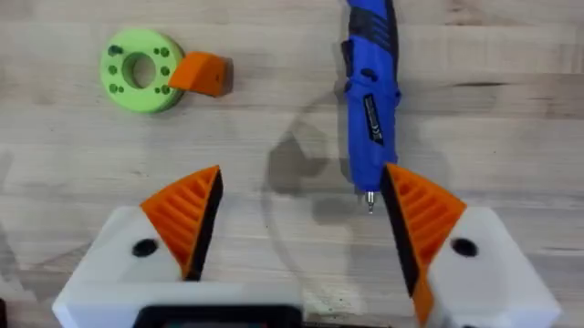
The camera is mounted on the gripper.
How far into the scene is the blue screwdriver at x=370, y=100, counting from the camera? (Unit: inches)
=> 12.3 inches
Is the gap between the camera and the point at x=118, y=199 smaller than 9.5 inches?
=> no
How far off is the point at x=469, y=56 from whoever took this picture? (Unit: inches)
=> 13.5 inches
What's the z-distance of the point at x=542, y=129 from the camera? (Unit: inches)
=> 13.6 inches
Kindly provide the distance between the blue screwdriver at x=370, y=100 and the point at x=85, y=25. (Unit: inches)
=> 12.8 inches
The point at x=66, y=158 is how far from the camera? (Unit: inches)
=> 15.4 inches
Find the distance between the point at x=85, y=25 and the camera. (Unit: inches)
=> 14.6 inches
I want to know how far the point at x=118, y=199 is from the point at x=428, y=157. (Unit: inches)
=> 14.0 inches
